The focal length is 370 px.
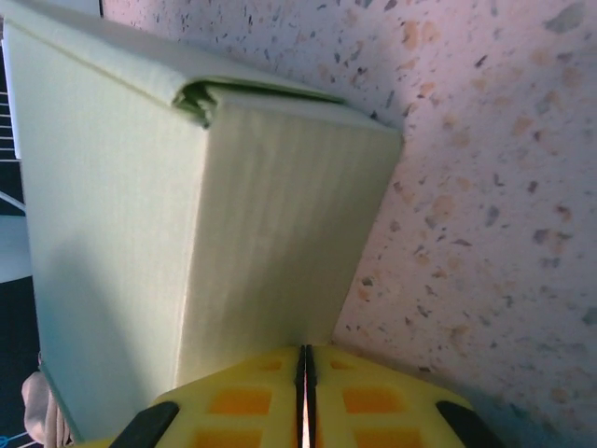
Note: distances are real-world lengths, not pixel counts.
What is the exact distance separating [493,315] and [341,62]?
0.062 metres

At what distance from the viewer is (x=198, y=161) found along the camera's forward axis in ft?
0.178

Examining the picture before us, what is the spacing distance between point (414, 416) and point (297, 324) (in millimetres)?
34

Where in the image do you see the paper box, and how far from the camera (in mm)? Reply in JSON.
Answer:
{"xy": [187, 234], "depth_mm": 60}

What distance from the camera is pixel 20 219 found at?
0.426 meters

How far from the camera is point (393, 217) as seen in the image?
0.078m

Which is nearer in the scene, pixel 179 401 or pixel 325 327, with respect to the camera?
pixel 179 401

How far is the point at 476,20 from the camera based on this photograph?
6.1 centimetres

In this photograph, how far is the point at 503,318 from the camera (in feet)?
0.205

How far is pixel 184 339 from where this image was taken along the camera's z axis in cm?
7.0

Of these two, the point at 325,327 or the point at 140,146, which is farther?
the point at 325,327

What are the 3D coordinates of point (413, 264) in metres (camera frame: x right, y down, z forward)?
(0.023, 0.008, 0.075)

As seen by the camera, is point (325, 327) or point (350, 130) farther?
point (325, 327)

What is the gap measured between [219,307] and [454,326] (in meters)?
0.045

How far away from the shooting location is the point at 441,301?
7.1cm

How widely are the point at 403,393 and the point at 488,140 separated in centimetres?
4.7

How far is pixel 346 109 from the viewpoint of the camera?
79 millimetres

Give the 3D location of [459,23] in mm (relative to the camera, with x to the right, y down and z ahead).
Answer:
(28, -36, 63)
